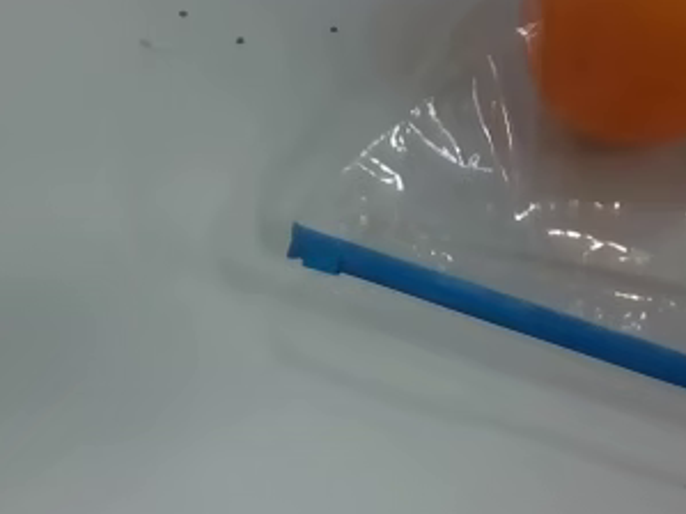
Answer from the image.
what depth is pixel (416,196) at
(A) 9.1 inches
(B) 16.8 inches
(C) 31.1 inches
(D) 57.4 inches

(B) 16.8 inches

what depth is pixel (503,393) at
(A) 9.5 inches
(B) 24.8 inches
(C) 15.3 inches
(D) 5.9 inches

(C) 15.3 inches

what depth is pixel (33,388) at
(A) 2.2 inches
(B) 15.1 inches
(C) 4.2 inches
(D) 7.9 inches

(B) 15.1 inches

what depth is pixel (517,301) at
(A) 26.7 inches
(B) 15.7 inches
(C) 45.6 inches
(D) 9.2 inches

(B) 15.7 inches

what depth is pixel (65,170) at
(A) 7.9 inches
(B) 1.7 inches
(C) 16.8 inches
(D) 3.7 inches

(C) 16.8 inches

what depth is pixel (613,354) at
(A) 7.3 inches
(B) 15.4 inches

(B) 15.4 inches

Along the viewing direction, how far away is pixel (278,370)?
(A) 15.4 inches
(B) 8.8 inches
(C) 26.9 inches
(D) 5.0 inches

(A) 15.4 inches

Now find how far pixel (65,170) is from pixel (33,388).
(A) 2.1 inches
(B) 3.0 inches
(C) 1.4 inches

(B) 3.0 inches

